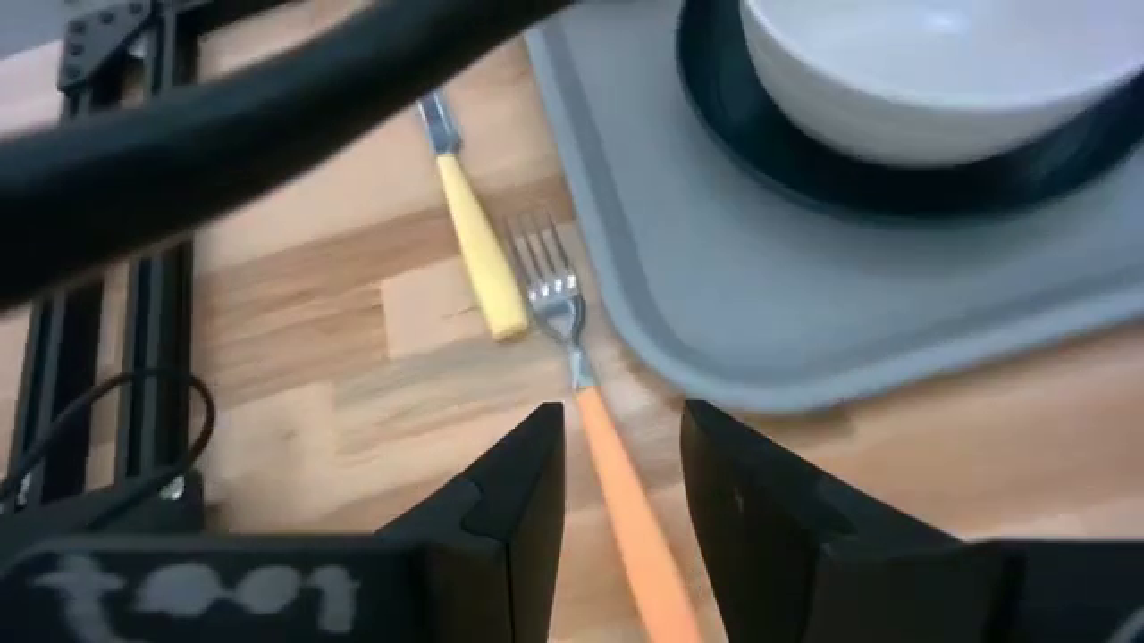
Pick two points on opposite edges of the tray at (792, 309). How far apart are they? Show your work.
True size ≈ 22.0 cm
Edges: (561, 157), (1091, 330)
Size in the image = √((1091 - 561)² + (330 - 157)²) = 558 px
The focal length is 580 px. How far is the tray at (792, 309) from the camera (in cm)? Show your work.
Depth = focal length · true size / size in the image = 580 · 22.0 / 558 = 22.9 cm
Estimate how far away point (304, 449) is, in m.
0.27
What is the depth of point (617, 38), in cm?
32.0
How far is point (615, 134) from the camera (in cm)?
29.6
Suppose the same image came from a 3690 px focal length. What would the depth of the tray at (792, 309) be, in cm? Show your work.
Depth = focal length · true size / size in the image = 3690 · 22.0 / 558 = 145.5 cm
